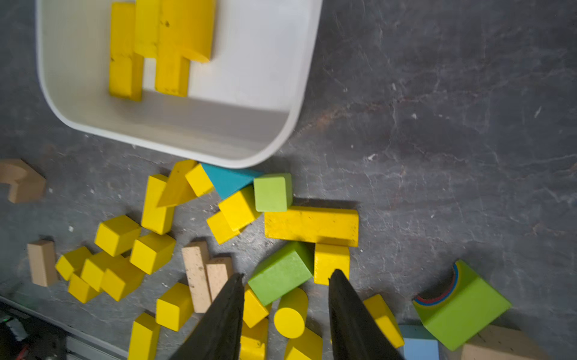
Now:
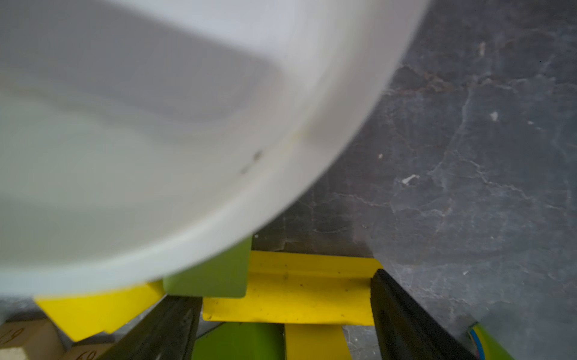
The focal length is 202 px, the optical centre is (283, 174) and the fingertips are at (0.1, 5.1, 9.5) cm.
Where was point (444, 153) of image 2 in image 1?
[389, 140]
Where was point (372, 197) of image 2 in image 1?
[352, 168]
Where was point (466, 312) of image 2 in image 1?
[445, 249]
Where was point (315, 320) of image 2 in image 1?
[328, 240]
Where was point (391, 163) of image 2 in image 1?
[359, 149]
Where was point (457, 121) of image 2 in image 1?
[392, 122]
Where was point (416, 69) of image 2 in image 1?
[360, 103]
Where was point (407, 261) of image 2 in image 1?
[385, 207]
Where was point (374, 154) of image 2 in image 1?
[348, 146]
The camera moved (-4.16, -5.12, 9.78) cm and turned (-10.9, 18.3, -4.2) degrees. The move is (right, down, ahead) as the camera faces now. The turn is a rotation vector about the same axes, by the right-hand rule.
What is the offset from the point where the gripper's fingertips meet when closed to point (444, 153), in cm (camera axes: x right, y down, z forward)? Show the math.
In image 1: (389, 140)
Lens distortion: small
With the camera's turn undone = (389, 140) rotated by (10.9, -18.3, 4.2) degrees = (322, 110)
Shift in x = 322 - 444 = -122 px
Pixels from centre = 322 - 283 = 39 px
Depth = (focal length * move right - pixels from centre * move ahead) / shift = (202 * (-4.16) - 39 * 9.78) / (-122) = (-840.32 - 381.42) / (-122) = -1221.74 / (-122) = 10.0 cm
Right of the camera = (x - centre x) * depth / focal length = (444 - 283) * 10.0 / 202 = 8.0 cm
Down from the camera = (y - centre y) * depth / focal length = (153 - 174) * 10.0 / 202 = -1.0 cm
From the fingertips = (right, down, depth) - fingertips = (8.0, -1.0, 10.0) - (0.1, 5.1, 9.5) = (7.9, -6.1, 0.5) cm
Between the fingers? no
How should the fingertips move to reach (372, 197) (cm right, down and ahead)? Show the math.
In image 1: (352, 168)
Lens distortion: small
With the camera's turn undone = (352, 168) rotated by (10.9, -18.3, 4.2) degrees = (287, 133)
Shift in x = 287 - 372 = -85 px
Pixels from centre = 287 - 283 = 4 px
Depth = (focal length * move right - pixels from centre * move ahead) / shift = (202 * (-4.16) - 4 * 9.78) / (-85) = (-840.32 - 39.12) / (-85) = -879.44 / (-85) = 10.3 cm
Right of the camera = (x - centre x) * depth / focal length = (372 - 283) * 10.3 / 202 = 4.5 cm
Down from the camera = (y - centre y) * depth / focal length = (197 - 174) * 10.3 / 202 = 1.2 cm
From the fingertips = (right, down, depth) - fingertips = (4.5, 1.2, 10.3) - (0.1, 5.1, 9.5) = (4.4, -3.9, 0.8) cm
Between the fingers? no
